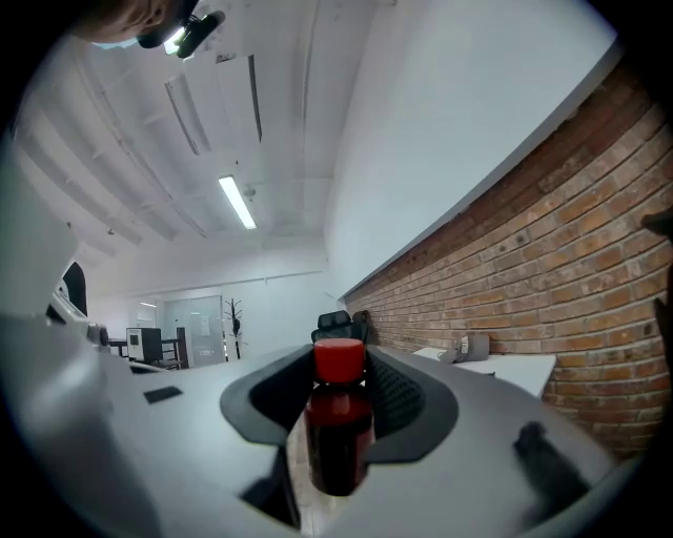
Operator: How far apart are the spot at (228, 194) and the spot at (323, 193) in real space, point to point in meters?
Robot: 1.55 m.
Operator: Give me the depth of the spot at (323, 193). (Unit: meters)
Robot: 2.68 m.
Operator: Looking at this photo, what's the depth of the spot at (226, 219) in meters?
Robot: 2.97 m.
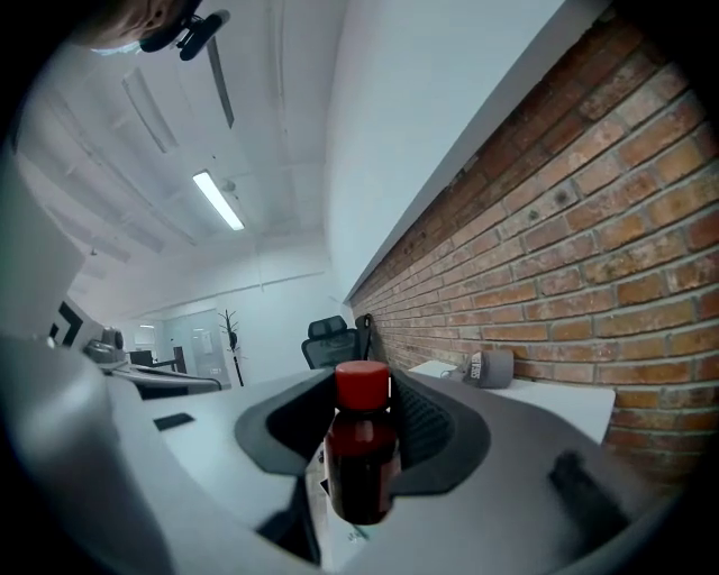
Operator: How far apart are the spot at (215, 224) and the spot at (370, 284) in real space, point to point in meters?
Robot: 3.36 m.
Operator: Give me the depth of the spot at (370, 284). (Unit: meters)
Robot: 1.73 m.
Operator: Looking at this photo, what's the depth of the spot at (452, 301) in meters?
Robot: 0.66 m.
